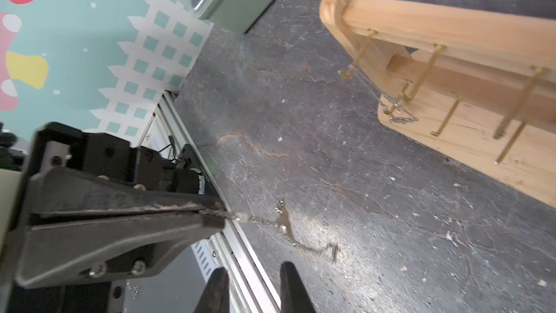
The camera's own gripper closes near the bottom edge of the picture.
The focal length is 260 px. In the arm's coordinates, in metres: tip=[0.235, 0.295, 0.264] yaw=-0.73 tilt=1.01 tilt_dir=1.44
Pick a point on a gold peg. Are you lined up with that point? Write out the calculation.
Gold peg: pixel (540, 71)
Going straight down, the gripper lands at: (415, 252)
Error right in the picture ≈ 0.097 m
Error up in the picture ≈ 0.081 m
Picture right, in the arm's axes = (cos(yaw), sin(yaw)) = (cos(-0.73), sin(-0.73)) = (0.745, -0.667)
Picture up, in the arm's axes = (-sin(yaw), cos(yaw)) = (0.667, 0.745)
Move = error right · picture right + error up · picture up = 0.097 · (0.745, -0.667) + 0.081 · (0.667, 0.745) = (0.126, -0.004) m
New position = tip + move = (0.235, 0.295) + (0.126, -0.004) = (0.361, 0.291) m
Length of the move = √(0.126² + (-0.004)²) = 0.126 m
Lined up (within 0.02 m)? 0.126 ≥ 0.02, so no
